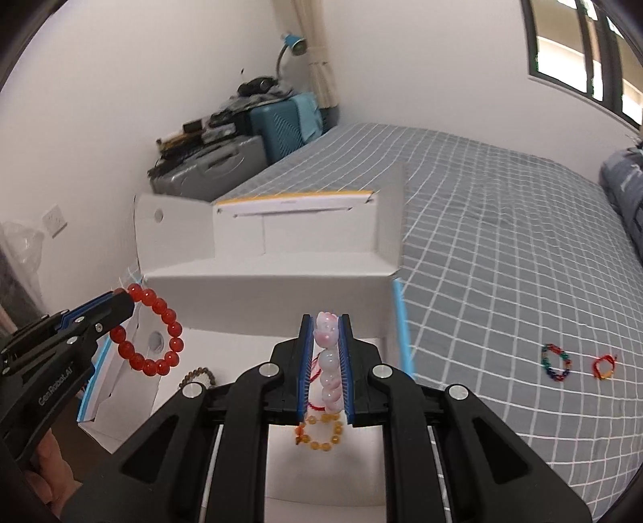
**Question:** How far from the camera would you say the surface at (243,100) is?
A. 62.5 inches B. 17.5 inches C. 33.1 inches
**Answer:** C

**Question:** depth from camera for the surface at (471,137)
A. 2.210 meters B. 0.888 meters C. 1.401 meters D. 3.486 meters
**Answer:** B

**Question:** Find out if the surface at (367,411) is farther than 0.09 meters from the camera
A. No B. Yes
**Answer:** A

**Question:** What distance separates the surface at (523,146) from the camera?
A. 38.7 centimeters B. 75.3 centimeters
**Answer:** B

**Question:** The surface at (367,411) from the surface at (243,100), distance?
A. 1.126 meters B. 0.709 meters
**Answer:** A

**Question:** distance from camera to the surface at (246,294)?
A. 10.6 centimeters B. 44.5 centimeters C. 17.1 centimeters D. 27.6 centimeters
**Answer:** D

